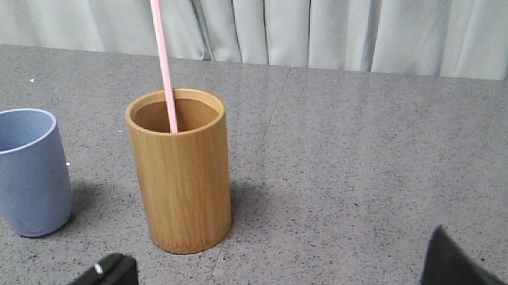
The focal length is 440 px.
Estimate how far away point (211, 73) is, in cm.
74.9
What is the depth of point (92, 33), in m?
0.816
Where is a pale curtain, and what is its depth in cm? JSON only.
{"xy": [343, 12], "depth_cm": 72.1}
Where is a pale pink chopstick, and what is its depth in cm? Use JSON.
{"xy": [162, 55], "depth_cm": 37.1}
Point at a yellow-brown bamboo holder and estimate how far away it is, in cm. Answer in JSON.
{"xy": [181, 172], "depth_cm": 35.1}
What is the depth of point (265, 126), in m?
0.605
